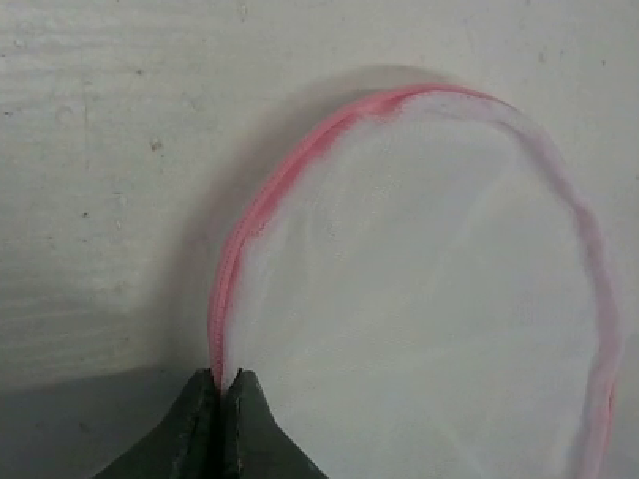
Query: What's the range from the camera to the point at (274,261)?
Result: 15.5 centimetres
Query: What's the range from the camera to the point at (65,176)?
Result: 11.8 centimetres
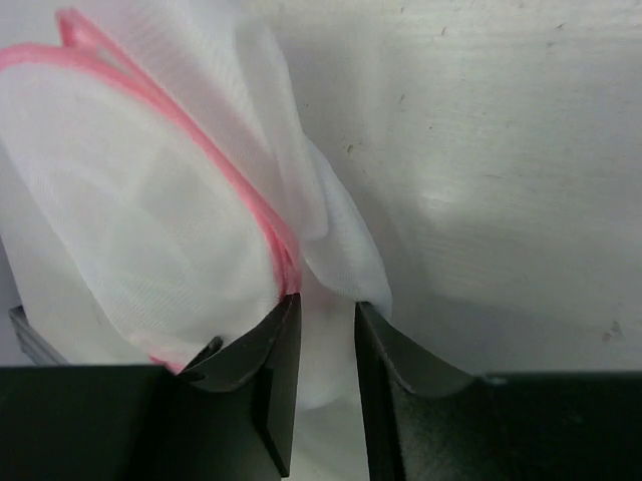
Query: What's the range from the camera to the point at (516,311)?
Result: 12.8 centimetres
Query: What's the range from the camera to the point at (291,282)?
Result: 16.9 centimetres
